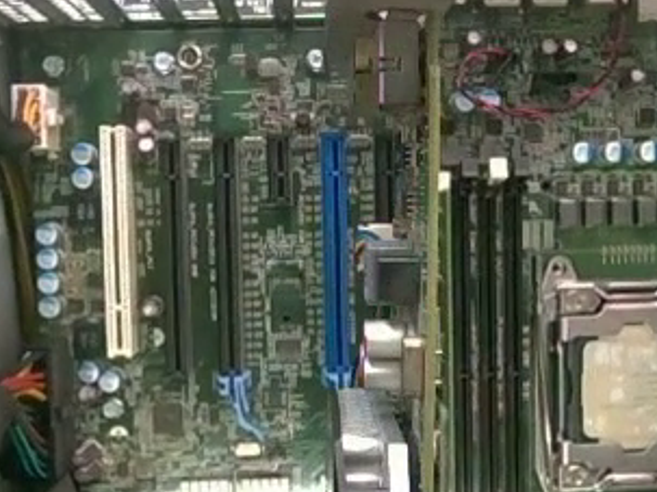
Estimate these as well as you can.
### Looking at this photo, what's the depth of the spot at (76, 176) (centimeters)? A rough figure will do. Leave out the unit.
32

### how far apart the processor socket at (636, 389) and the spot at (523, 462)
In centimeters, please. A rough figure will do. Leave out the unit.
5

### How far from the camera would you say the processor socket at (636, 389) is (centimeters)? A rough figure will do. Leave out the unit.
33

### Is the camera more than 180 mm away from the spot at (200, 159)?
Yes.

